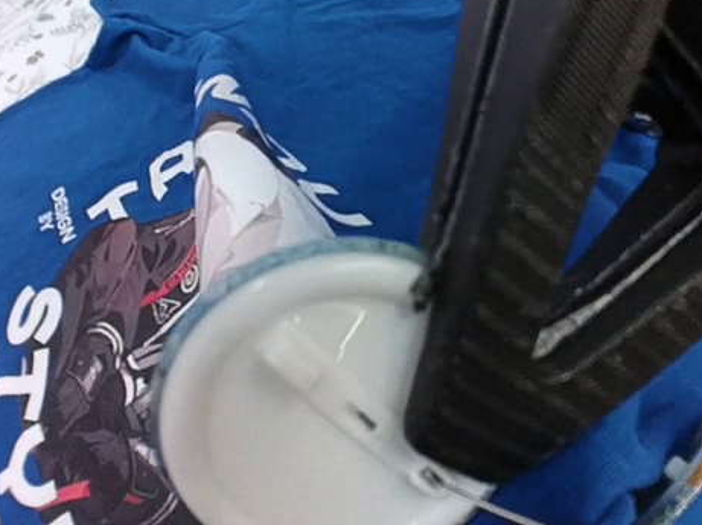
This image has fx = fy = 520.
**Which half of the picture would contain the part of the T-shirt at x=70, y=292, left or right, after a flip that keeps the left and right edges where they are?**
left

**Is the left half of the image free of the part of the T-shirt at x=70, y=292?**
no

